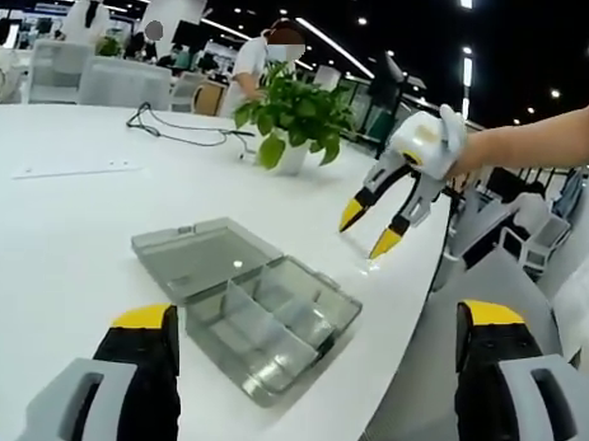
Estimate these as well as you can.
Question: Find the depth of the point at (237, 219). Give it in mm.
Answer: 466

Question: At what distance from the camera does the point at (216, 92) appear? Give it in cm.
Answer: 412.0

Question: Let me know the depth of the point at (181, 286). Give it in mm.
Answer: 246

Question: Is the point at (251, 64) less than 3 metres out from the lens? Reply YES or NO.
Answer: YES.

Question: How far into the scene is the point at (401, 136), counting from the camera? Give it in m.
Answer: 0.256

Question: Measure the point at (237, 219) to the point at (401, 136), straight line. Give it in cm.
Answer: 31.1

